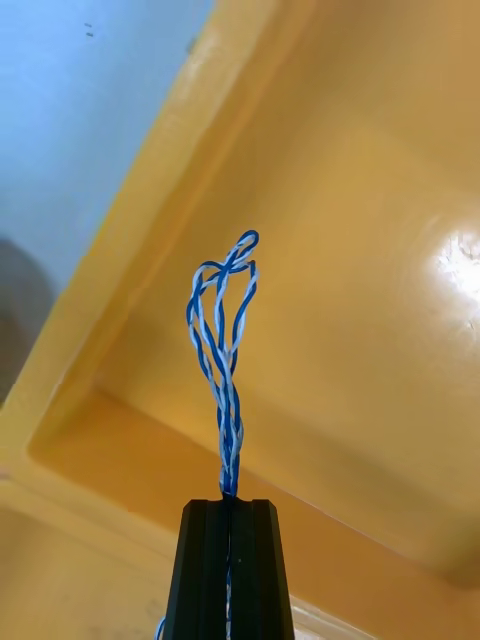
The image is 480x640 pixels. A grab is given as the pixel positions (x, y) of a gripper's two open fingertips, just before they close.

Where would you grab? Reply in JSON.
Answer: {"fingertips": [[186, 335], [260, 355]]}

